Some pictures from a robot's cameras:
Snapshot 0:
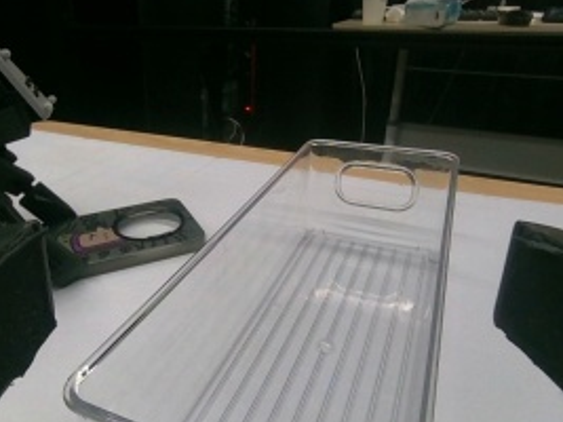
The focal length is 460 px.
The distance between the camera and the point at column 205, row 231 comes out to 36.4 cm.
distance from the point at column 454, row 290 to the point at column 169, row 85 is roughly 149.3 cm
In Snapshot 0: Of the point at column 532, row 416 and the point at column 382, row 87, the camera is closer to the point at column 532, row 416.
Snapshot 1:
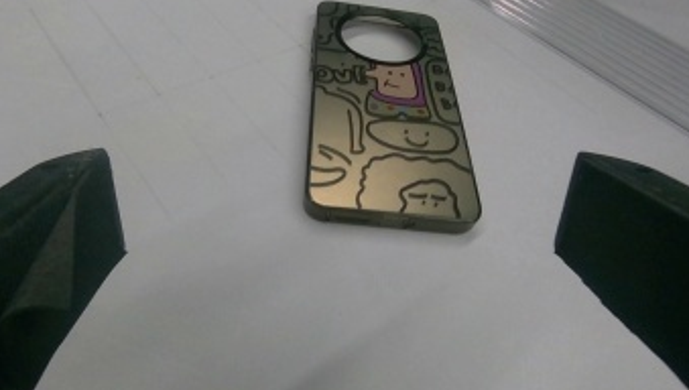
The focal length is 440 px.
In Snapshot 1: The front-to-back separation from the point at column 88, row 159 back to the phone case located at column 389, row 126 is 14.3 cm.
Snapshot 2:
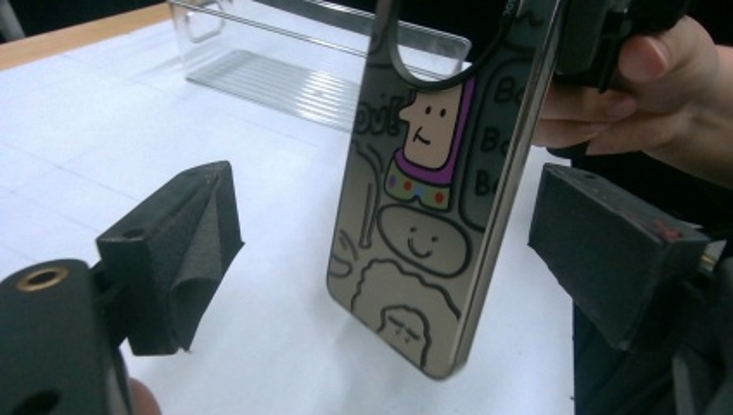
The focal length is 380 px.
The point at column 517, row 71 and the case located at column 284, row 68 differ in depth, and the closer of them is the point at column 517, row 71.
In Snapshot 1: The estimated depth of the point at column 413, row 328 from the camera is 17.1 cm.
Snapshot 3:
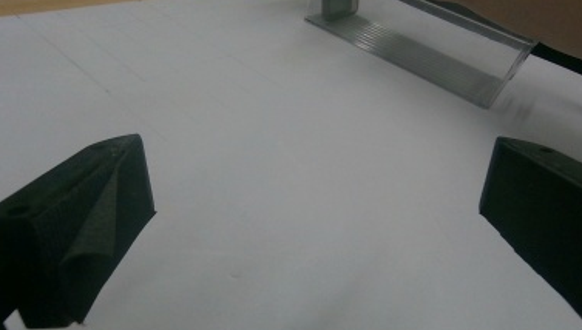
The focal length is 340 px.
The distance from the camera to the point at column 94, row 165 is 6.9 cm.
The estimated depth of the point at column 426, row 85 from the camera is 36.4 cm.
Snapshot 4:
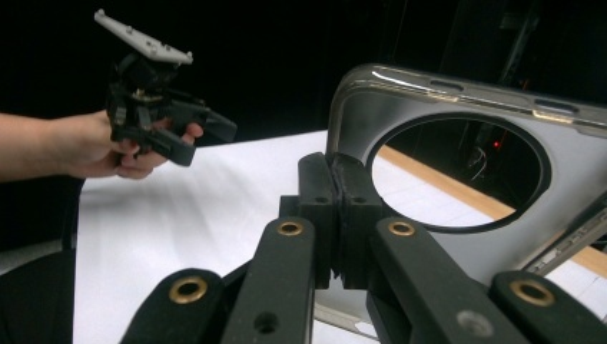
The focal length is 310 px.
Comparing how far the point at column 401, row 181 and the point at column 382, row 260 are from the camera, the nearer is the point at column 382, row 260.
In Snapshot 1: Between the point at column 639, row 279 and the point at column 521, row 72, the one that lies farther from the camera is the point at column 521, row 72.
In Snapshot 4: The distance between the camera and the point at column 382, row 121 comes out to 10.9 cm.
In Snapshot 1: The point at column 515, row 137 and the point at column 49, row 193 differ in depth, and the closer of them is the point at column 49, row 193.
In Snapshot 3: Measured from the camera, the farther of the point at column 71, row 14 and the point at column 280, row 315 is the point at column 71, row 14.
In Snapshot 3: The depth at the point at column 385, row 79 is 35.7 cm.
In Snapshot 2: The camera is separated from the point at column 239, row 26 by 31.8 cm.
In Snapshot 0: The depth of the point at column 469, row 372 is 23.7 cm.
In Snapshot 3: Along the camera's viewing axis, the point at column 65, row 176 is 6.4 cm out.
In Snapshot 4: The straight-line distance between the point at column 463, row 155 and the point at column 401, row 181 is 155.6 cm.
